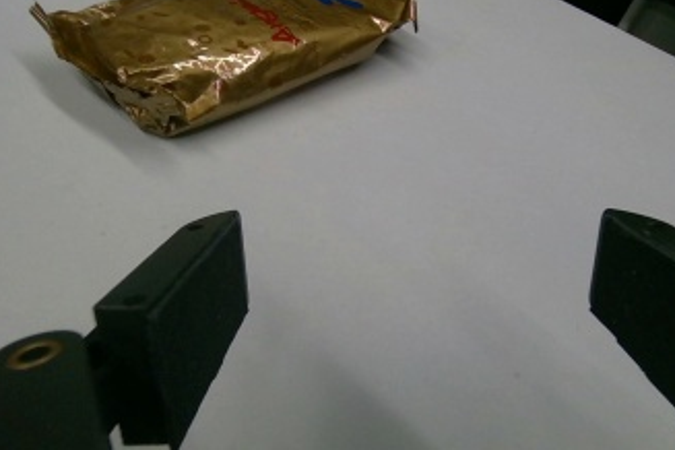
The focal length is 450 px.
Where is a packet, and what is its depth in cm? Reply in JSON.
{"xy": [223, 42], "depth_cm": 19.5}
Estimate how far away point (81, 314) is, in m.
0.14
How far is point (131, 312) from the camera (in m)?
0.06
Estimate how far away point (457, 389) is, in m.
0.15
